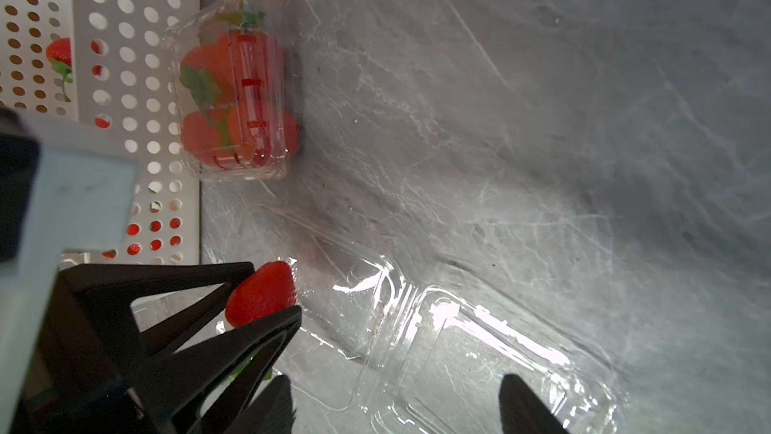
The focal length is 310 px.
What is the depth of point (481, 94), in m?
0.159
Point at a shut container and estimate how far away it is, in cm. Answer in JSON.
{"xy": [234, 104], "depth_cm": 18.9}
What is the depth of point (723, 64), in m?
0.117
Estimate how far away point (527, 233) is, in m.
0.156
